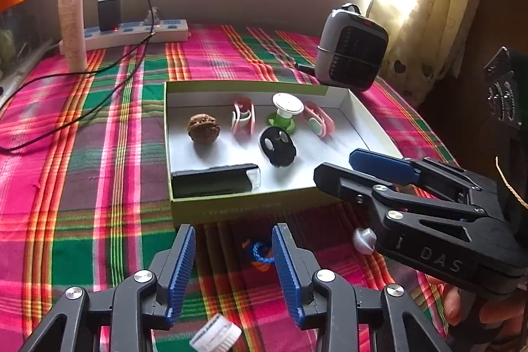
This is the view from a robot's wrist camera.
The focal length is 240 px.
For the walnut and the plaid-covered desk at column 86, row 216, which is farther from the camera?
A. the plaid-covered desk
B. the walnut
B
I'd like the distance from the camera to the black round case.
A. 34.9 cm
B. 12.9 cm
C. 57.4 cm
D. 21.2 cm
D
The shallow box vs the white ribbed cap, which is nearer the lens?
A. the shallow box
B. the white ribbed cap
B
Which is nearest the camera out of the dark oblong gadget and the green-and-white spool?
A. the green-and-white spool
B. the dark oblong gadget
B
